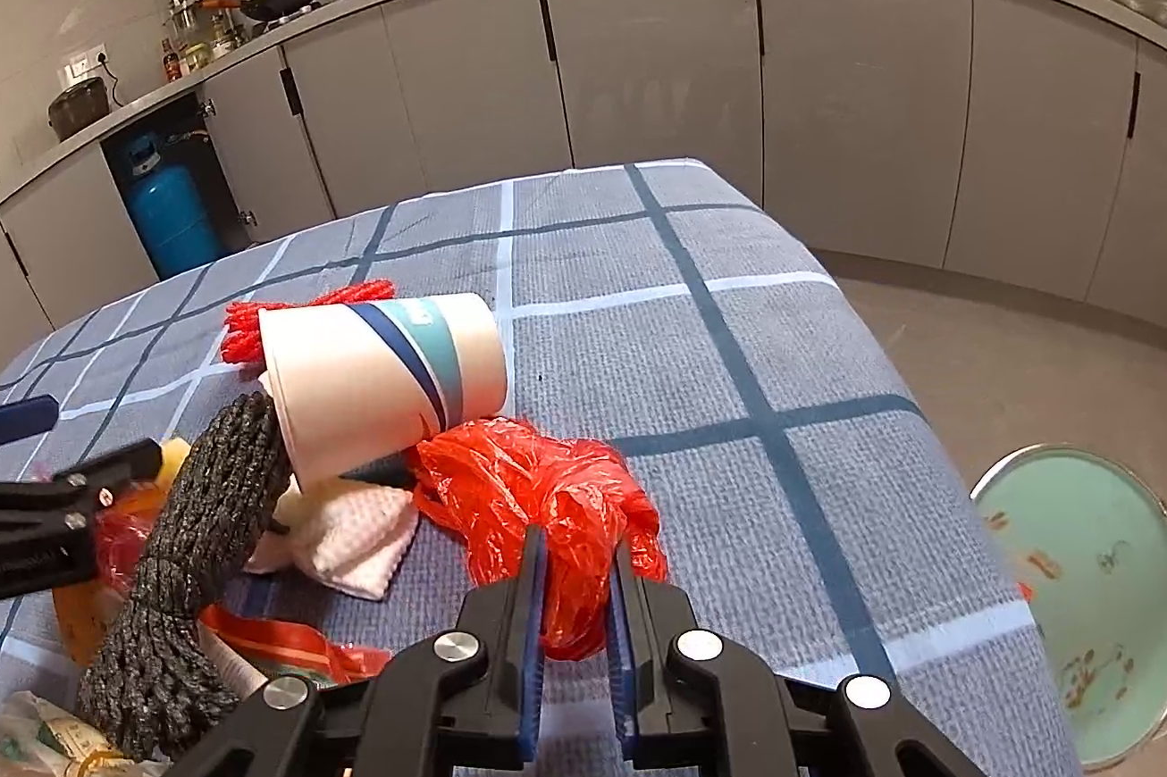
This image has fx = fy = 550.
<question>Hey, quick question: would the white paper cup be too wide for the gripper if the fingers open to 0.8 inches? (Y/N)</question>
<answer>Y</answer>
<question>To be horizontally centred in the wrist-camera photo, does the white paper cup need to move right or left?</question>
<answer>right</answer>
